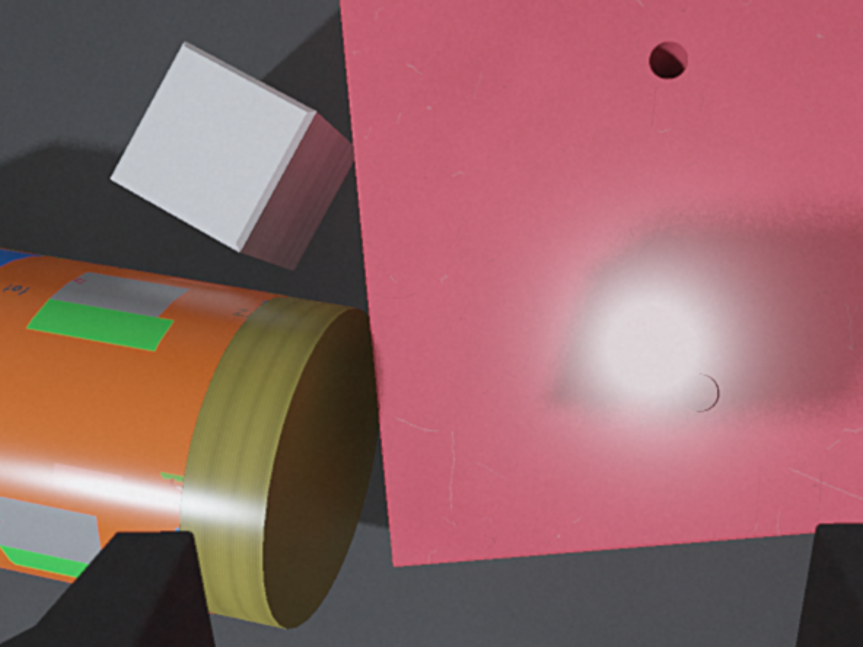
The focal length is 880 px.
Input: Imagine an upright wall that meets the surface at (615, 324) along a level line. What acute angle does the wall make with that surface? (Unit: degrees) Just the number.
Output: 90
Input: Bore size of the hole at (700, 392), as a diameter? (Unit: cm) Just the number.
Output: 0.7
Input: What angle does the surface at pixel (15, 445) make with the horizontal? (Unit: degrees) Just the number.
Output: 5
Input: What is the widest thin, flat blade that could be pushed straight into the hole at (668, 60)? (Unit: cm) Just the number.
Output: 0.7
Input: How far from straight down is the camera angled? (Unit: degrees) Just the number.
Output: 13
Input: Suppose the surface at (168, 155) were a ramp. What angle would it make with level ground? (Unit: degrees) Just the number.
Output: 0
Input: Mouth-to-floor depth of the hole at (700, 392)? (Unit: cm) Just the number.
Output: 0.3
